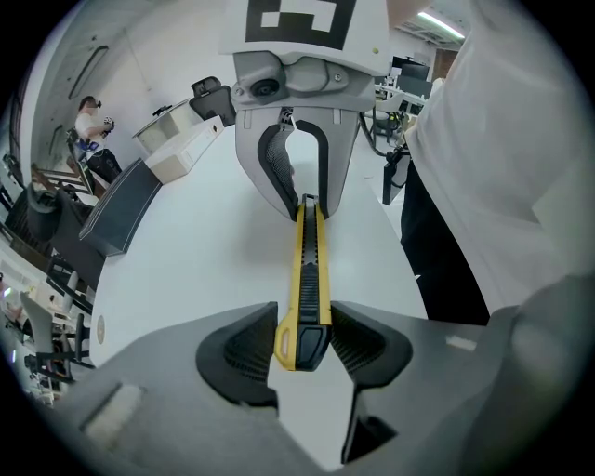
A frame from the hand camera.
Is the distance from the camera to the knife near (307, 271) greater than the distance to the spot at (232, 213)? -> No
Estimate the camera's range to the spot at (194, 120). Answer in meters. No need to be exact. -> Around 1.38 m
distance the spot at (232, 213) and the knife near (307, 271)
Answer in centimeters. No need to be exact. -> Around 13 cm
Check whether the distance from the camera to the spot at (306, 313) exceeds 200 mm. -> No
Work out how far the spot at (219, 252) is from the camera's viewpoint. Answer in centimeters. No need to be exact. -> Around 15 cm
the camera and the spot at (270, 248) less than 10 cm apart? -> No
